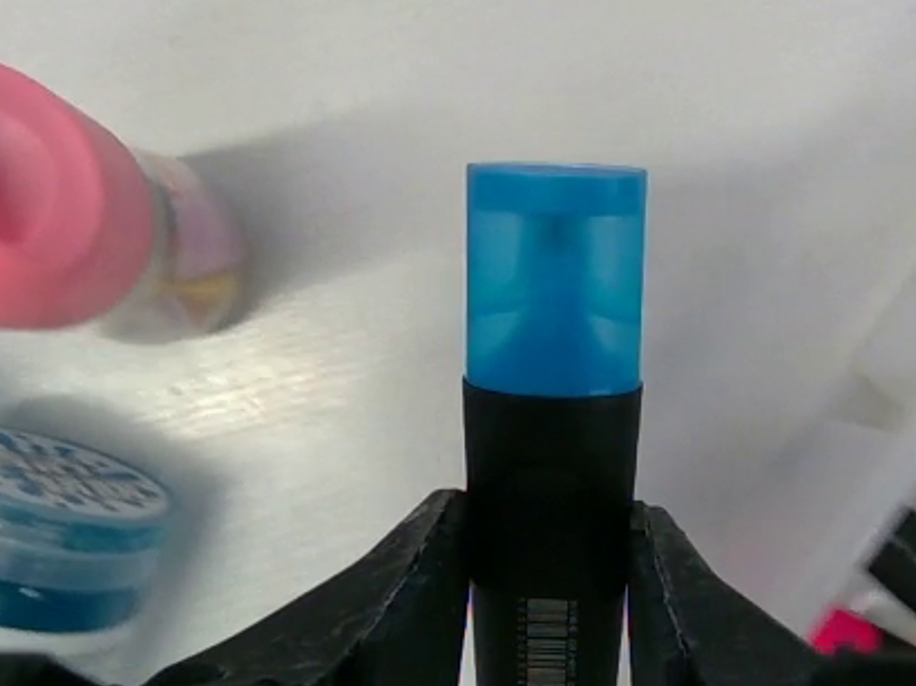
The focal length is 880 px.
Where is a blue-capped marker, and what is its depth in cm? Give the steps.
Pixel: (555, 229)
Endpoints: (466, 466), (632, 468)
Size in pixels = √((632 − 466)² + (468 − 466)²) = 166 px
Actual size ≈ 2.5 cm
Depth = focal length × actual size ÷ size in pixels = 880 × 2.5 ÷ 166 = 13.3 cm
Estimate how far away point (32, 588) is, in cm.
19.8
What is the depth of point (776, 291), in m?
0.285
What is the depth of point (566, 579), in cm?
13.9
